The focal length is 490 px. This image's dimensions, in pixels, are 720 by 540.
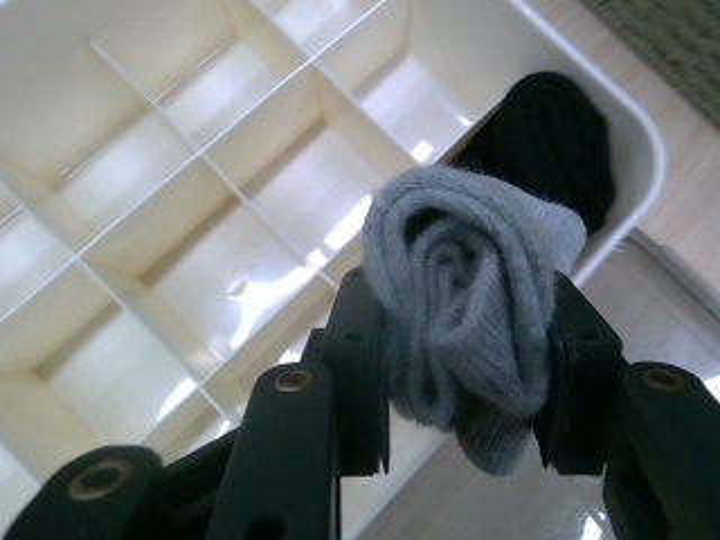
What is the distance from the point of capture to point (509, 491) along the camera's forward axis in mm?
213

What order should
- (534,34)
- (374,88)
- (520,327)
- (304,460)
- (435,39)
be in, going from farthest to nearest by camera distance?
1. (374,88)
2. (435,39)
3. (534,34)
4. (520,327)
5. (304,460)

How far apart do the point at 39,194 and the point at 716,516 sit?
0.814ft

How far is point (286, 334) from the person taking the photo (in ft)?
0.735

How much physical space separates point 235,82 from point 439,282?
19.6 cm

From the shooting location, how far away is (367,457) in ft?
0.253

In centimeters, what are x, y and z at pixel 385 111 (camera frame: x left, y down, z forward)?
(-1.3, -7.9, 24.2)

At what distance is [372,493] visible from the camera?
139 mm

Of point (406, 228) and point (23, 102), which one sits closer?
point (406, 228)

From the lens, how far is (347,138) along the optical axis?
0.765 feet

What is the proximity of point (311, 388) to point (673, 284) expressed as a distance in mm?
229

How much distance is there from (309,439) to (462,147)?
171mm

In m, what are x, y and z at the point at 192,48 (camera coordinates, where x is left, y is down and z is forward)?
(0.077, -0.103, 0.234)

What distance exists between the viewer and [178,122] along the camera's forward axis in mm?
239

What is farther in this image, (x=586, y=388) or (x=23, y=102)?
(x=23, y=102)

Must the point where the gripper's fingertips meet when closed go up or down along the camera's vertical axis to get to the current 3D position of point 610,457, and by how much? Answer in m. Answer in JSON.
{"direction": "down", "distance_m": 0.021}

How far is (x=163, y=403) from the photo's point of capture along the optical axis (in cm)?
21.9

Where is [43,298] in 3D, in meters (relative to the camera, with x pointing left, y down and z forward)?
(0.112, 0.010, 0.184)

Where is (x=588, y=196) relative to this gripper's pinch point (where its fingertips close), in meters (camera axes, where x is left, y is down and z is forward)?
(-0.057, -0.032, 0.046)

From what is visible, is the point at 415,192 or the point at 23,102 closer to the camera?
the point at 415,192

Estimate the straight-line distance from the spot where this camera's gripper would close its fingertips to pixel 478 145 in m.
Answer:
0.114

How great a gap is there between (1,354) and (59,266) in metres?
0.045

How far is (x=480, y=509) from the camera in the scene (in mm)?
212

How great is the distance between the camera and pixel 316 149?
0.238m

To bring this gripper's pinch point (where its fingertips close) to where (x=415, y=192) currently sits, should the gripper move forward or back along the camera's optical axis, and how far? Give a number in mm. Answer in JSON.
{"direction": "back", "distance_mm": 26}

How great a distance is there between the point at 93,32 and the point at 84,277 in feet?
0.306

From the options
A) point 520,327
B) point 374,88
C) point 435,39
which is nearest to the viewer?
point 520,327
